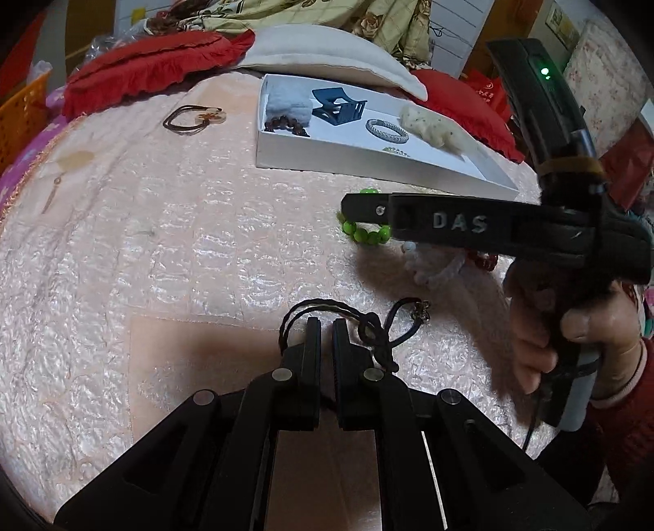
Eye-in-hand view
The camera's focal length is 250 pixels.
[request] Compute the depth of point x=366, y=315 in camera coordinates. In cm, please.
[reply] 13.9 cm
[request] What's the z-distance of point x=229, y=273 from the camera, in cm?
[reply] 13.3 cm
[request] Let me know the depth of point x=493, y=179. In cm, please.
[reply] 30.3 cm
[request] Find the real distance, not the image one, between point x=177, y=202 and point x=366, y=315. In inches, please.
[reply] 5.8 in
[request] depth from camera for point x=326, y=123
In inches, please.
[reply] 10.4 in
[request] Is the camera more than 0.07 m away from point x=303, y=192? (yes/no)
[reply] Yes
